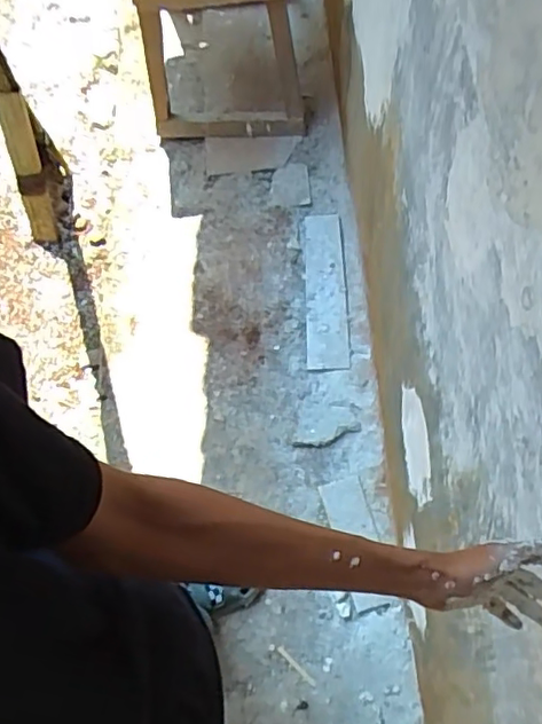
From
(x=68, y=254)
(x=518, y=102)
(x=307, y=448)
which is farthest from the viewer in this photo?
(x=68, y=254)

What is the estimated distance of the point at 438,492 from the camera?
1.051m

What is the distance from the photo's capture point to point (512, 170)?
705 millimetres

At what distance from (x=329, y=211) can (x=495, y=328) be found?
125.9cm

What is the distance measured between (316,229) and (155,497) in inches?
61.01

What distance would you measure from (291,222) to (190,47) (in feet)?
3.117

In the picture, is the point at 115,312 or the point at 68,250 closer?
the point at 115,312

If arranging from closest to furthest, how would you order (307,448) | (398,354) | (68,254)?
1. (398,354)
2. (307,448)
3. (68,254)

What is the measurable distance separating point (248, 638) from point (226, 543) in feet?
3.583

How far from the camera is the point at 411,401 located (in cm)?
123.3

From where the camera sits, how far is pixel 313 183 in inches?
78.85

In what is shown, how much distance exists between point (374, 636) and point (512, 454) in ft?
2.701

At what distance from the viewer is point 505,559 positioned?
52.5 centimetres

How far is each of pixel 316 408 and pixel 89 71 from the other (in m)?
1.735

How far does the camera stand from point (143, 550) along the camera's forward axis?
447 millimetres

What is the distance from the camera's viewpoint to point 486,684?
0.873 m

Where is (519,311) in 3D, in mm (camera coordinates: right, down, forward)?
(267, -55, 702)

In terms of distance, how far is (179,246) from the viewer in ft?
6.502

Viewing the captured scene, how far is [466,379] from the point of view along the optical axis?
2.929 ft

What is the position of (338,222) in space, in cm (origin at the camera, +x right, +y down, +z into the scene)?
(19.9, -41.0, 193.1)

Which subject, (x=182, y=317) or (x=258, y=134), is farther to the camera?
(x=258, y=134)

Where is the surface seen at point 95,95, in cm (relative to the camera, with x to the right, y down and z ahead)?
(-66.2, -100.6, 249.0)

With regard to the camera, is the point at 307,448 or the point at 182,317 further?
the point at 182,317
